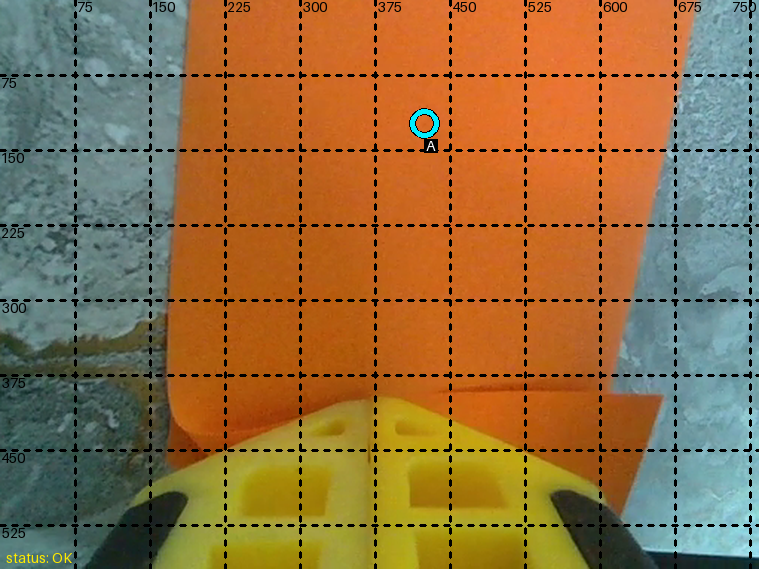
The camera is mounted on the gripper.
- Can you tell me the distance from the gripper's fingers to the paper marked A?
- 4.9cm
